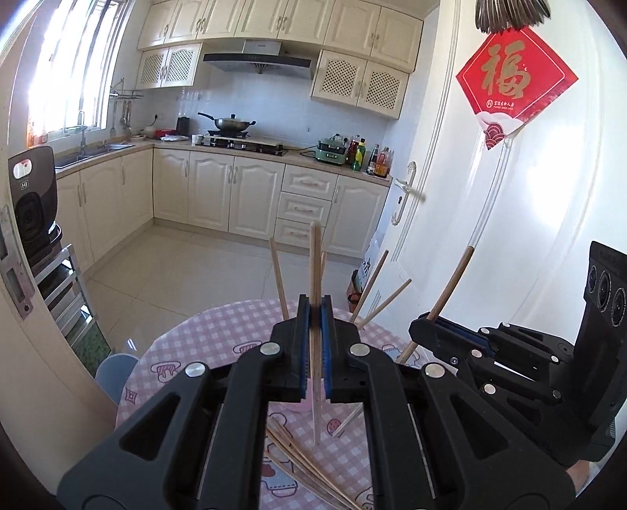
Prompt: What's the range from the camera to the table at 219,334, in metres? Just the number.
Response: 0.39

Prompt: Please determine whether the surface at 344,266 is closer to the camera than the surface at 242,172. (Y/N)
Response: N

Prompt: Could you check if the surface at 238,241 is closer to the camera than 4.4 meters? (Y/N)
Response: Y

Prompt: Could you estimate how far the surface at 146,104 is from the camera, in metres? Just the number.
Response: 1.79

